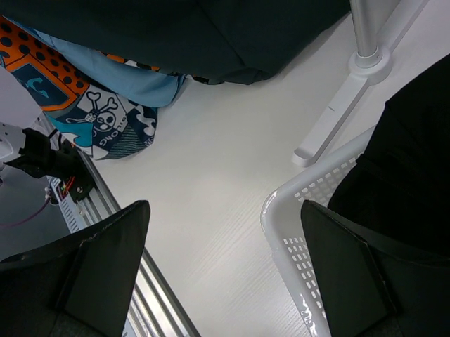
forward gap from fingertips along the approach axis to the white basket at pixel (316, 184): 11.3 centimetres
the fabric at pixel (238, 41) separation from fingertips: 32.7 centimetres
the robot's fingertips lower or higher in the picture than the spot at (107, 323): higher
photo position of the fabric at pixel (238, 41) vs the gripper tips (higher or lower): higher
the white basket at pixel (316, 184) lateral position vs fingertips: right: 10.6 centimetres
